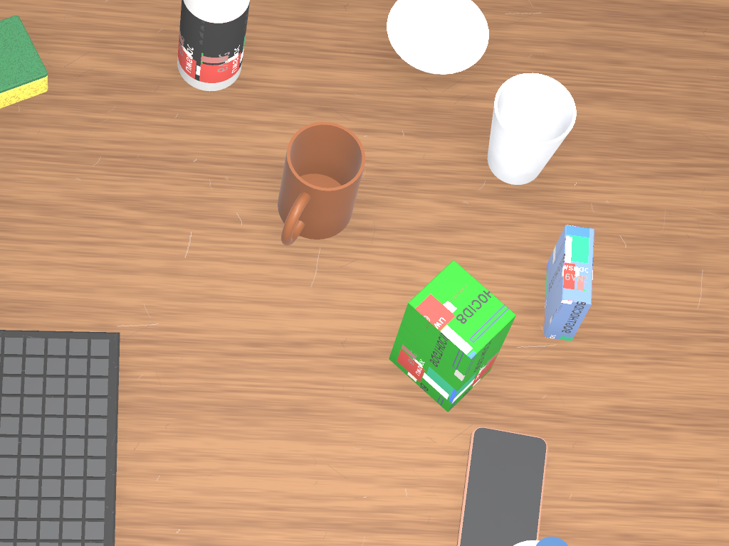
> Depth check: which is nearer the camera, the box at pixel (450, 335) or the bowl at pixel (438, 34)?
The box
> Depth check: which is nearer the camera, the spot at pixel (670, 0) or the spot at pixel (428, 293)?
The spot at pixel (428, 293)
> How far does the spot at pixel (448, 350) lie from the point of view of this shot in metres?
1.68 meters
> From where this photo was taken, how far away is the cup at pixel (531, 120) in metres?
1.87 meters
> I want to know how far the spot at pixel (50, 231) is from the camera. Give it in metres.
1.80 meters
